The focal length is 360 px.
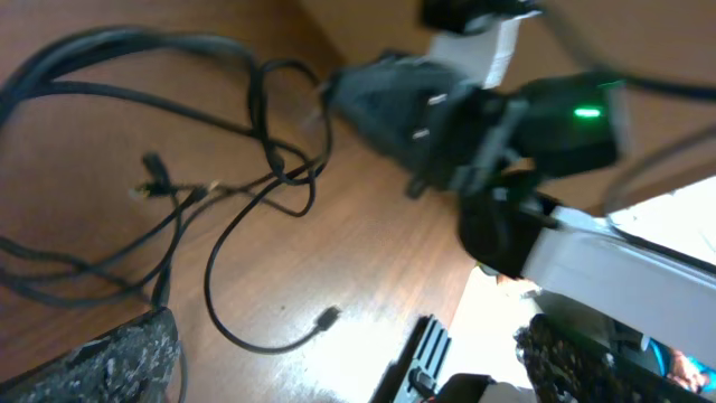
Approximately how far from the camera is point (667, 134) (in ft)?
2.08

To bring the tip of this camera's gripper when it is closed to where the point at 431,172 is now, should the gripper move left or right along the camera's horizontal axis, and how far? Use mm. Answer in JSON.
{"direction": "right", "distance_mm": 46}

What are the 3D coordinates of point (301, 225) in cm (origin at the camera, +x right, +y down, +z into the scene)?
(-8.7, 3.5, 55.4)

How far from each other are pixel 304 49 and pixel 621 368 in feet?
2.65

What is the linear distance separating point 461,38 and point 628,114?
1.970 feet

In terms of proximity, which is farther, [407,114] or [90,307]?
[90,307]

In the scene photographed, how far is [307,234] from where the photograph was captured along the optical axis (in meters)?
0.55

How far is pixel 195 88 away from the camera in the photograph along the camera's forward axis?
1.776 feet

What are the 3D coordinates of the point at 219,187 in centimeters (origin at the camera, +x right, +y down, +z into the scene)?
(-18.9, -2.0, 49.3)

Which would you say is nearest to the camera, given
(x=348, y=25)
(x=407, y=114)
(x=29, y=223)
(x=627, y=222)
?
(x=407, y=114)

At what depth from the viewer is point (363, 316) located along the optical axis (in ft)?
1.81

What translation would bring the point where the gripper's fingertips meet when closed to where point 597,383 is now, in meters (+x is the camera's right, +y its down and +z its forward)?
(0.048, 0.002, -0.025)

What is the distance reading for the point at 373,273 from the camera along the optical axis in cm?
60.6

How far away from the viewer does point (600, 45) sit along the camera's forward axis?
2.060ft

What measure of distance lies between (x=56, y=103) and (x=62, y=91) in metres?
0.02

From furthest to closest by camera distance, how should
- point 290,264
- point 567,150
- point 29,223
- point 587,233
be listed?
point 290,264
point 29,223
point 587,233
point 567,150

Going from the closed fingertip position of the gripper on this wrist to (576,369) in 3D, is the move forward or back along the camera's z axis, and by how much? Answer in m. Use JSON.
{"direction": "back", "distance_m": 0.019}

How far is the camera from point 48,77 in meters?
0.41

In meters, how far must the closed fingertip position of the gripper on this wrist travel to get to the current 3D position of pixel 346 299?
0.47

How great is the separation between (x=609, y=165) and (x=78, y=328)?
45.8 centimetres

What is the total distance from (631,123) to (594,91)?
1.833ft

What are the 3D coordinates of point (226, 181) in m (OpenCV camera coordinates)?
(-0.183, -0.028, 0.503)

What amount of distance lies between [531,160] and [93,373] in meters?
0.27

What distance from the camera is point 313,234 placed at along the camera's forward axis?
562 mm

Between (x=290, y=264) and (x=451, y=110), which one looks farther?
(x=290, y=264)

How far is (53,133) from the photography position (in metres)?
0.39

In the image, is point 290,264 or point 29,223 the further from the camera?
point 290,264
